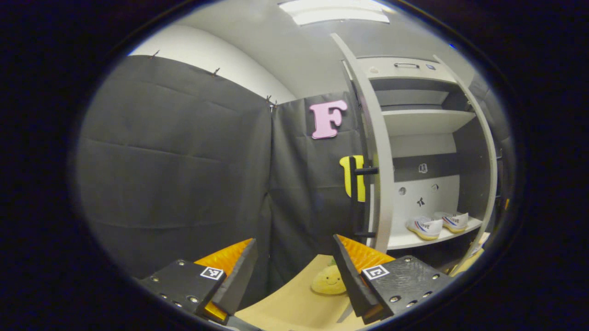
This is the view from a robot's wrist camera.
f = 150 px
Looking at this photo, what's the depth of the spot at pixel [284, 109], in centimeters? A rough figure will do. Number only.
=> 121
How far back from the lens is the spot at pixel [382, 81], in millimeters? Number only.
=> 390
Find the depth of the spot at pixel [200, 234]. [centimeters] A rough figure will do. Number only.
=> 55
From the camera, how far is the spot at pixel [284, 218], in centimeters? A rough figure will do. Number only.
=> 102
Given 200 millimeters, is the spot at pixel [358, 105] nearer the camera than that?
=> no
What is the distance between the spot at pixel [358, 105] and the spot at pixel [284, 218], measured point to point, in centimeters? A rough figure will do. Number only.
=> 93
